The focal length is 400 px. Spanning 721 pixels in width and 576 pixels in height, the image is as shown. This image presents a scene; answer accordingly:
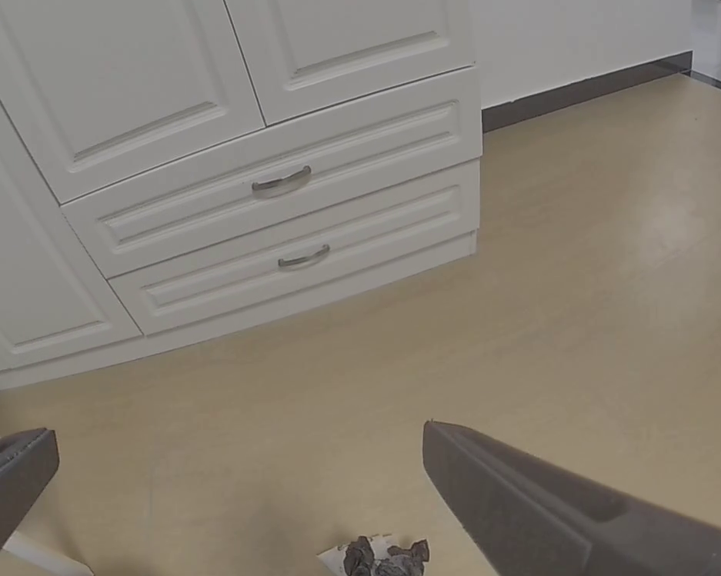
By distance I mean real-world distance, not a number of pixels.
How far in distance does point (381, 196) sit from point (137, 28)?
1.721 ft

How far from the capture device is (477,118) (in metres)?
0.734

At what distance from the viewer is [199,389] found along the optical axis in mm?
798

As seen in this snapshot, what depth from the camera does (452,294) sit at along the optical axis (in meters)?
0.906

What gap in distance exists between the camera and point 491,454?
89mm

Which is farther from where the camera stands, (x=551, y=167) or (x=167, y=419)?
(x=551, y=167)

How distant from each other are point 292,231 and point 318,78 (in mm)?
293

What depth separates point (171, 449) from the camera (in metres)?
0.695

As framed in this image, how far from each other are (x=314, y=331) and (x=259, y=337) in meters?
0.125

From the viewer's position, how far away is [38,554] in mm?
406

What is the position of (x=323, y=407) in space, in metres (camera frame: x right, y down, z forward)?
(-0.062, 0.222, 0.747)

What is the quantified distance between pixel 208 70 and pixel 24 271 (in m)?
0.551

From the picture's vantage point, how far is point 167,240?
0.676 m

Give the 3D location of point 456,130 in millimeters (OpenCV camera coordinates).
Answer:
(191, -287, 734)

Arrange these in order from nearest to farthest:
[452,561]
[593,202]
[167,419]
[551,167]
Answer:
1. [452,561]
2. [167,419]
3. [593,202]
4. [551,167]

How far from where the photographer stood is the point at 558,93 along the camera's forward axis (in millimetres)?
1423

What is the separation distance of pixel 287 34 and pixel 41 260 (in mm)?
627

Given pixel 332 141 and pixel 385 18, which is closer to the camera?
pixel 385 18

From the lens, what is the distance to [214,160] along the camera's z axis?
24.08 inches

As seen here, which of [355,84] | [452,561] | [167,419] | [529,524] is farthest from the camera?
[167,419]

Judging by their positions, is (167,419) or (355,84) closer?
(355,84)

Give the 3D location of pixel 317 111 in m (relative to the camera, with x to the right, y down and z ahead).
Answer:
(-0.061, -0.292, 0.627)

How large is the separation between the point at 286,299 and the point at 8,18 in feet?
2.486
